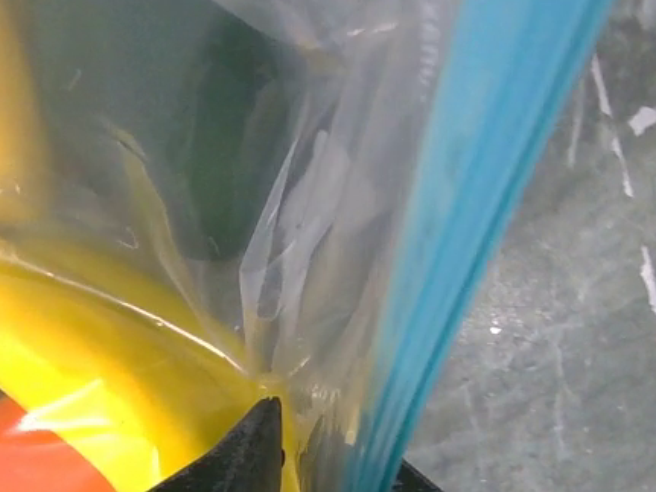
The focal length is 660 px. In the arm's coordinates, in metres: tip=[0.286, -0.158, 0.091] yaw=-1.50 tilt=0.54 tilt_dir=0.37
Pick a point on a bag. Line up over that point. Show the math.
Bag: pixel (128, 189)
Where the gripper would land: (360, 311)
Offset right in the image ≈ -0.080 m
Offset up in the image ≈ 0.036 m
Image right, in the arm's axes = (cos(yaw), sin(yaw)) = (cos(-1.50), sin(-1.50)) = (0.071, -0.997)
Image up, in the arm's axes = (-sin(yaw), cos(yaw)) = (0.997, 0.071)
Move = offset right * image right + offset up * image up = -0.080 * (0.071, -0.997) + 0.036 * (0.997, 0.071) = (0.030, 0.082) m
Target = tip + move = (0.286, -0.158) + (0.030, 0.082) = (0.316, -0.076) m
Length of the move = sqrt(0.030^2 + 0.082^2) = 0.087 m
Already lined up (within 0.02 m)? 0.087 >= 0.02, so no
